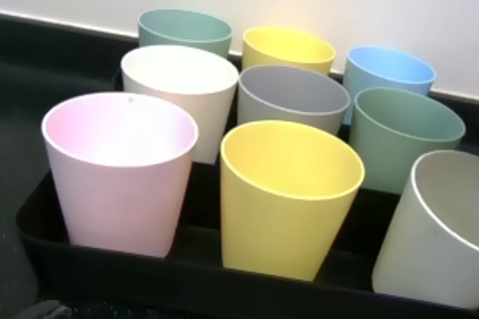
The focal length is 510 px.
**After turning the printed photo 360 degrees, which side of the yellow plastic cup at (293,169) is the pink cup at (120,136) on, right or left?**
Left

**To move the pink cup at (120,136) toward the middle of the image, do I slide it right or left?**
Right

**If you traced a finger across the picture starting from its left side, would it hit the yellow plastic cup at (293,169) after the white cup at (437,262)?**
No

